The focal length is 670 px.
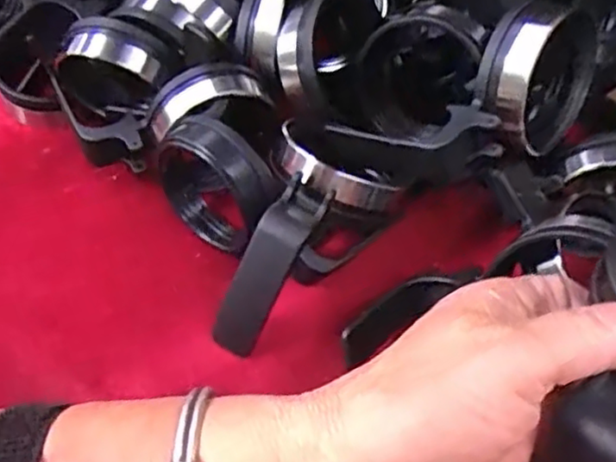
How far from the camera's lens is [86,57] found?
34.5 centimetres

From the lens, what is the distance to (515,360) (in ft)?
0.592

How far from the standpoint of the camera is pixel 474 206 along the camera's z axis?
1.130ft

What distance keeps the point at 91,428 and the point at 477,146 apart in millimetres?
222

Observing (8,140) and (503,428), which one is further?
(8,140)

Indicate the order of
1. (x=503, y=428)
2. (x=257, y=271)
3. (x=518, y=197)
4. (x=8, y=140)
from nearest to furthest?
(x=503, y=428) → (x=257, y=271) → (x=518, y=197) → (x=8, y=140)

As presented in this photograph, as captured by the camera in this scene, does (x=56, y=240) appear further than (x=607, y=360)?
Yes

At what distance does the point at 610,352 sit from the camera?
19.1 centimetres

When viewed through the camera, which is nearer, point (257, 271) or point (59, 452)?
point (59, 452)

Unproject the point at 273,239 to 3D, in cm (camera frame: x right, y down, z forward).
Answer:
(-1.5, 0.4, 28.7)

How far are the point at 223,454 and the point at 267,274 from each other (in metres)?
0.110

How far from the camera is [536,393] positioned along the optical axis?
0.183 meters

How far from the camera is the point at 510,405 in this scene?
18.1cm

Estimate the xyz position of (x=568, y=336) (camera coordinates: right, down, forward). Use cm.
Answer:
(7.0, 2.9, 18.8)

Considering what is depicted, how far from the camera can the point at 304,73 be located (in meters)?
0.360

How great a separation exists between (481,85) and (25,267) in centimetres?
24.3

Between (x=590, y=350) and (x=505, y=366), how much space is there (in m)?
0.026

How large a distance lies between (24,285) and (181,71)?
0.447 feet

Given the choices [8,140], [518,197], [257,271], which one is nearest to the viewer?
[257,271]

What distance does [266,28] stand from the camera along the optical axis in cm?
35.6

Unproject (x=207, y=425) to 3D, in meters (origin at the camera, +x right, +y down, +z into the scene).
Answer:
(-0.031, 0.060, 0.202)

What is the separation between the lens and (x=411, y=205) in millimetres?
343

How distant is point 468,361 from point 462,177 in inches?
6.82
